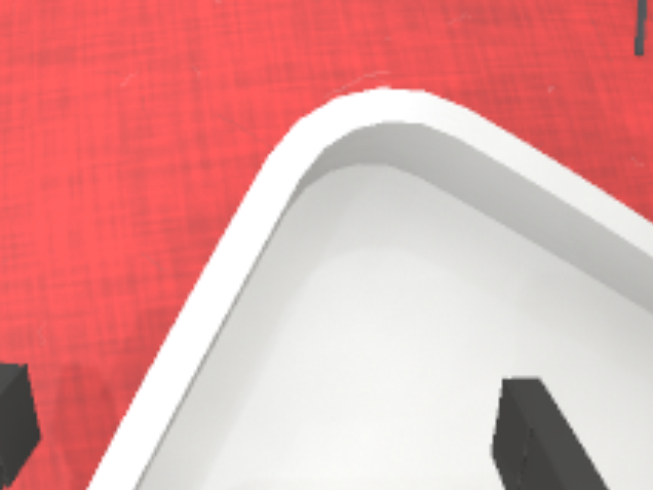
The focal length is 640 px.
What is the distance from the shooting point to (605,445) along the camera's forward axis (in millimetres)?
143

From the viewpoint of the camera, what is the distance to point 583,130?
0.163 metres

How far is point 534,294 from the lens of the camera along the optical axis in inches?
5.81

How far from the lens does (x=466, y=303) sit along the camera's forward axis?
14.4 cm

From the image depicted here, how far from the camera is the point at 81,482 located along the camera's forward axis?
0.126 meters

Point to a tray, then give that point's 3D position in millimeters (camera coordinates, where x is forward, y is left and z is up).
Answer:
(380, 423), at (136, -12, -39)

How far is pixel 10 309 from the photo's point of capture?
0.130 m
